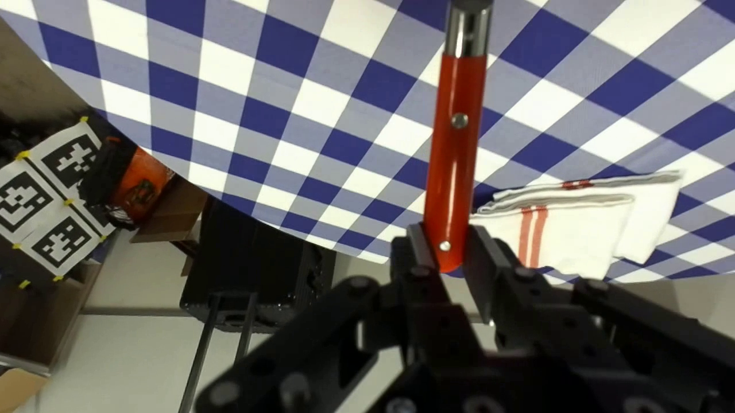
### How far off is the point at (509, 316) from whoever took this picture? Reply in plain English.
In this image, the depth of the point at (509, 316) is roughly 4.9 inches.

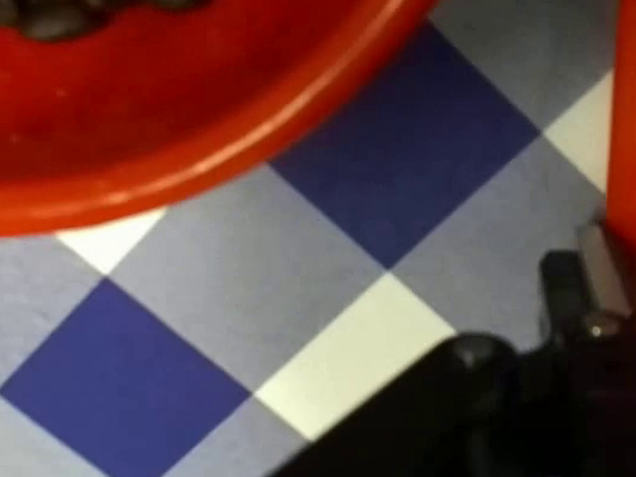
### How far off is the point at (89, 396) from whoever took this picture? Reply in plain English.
In this image, the depth of the point at (89, 396) is roughly 8.1 inches.

